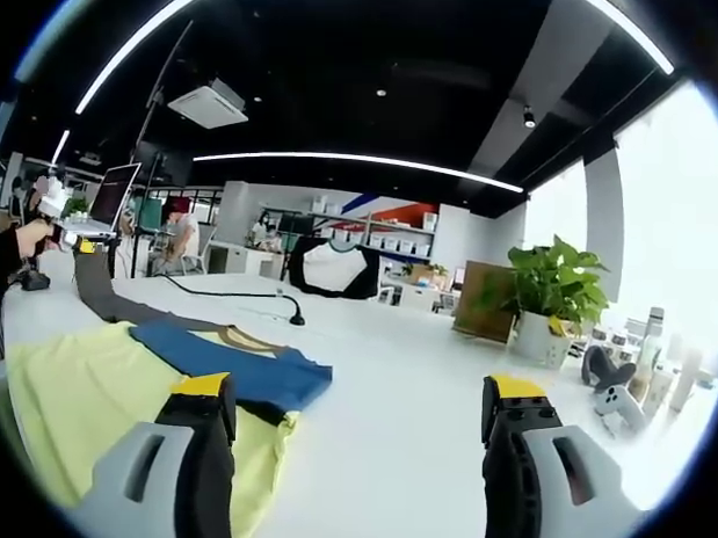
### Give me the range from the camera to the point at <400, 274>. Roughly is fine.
355 centimetres

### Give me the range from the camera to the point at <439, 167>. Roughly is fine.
347 centimetres

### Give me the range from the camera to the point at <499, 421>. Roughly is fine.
6 centimetres

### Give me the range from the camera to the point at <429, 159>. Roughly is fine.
383 centimetres

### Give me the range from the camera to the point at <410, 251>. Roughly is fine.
508 centimetres

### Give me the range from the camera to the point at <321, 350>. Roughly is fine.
44 centimetres

